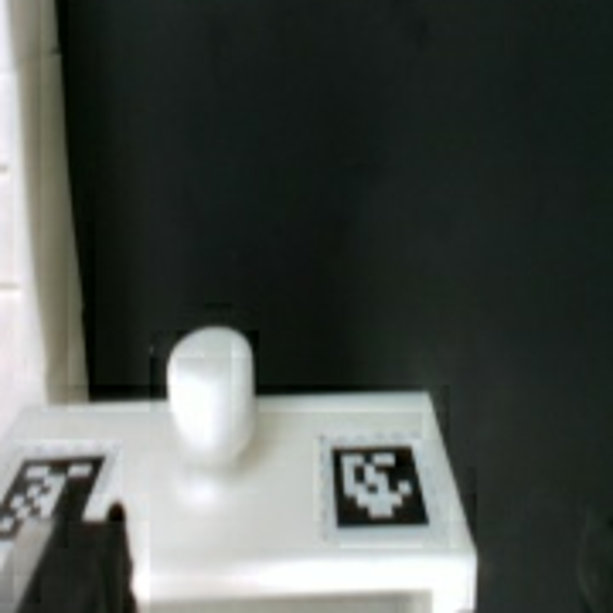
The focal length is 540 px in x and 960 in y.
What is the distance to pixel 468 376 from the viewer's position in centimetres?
20.0

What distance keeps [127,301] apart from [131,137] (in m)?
0.03

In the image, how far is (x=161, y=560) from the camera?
0.365 feet

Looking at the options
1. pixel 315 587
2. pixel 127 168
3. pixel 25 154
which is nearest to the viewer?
pixel 315 587

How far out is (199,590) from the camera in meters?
0.11

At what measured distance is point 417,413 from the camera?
5.56 inches

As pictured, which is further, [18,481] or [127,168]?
[127,168]

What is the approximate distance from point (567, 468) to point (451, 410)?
48 mm

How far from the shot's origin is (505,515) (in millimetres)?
212

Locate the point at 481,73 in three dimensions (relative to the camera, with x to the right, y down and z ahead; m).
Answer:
(0.059, -0.044, 0.178)

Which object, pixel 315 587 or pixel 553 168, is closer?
pixel 315 587

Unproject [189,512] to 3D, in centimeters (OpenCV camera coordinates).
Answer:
(-2.6, 2.5, 11.9)

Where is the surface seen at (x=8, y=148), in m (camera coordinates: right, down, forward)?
(-0.084, -0.025, 0.154)

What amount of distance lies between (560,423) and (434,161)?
0.08 meters

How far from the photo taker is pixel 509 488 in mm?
210

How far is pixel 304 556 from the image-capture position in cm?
11.0

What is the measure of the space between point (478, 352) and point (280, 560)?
0.11 metres

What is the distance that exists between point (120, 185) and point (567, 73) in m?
0.15

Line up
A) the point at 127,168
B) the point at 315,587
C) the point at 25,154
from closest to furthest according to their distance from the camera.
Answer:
the point at 315,587 → the point at 25,154 → the point at 127,168

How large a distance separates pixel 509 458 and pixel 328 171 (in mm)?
95

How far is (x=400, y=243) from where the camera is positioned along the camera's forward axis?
19.0 cm

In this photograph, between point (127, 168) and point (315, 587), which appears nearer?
point (315, 587)

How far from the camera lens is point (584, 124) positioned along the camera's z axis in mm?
182
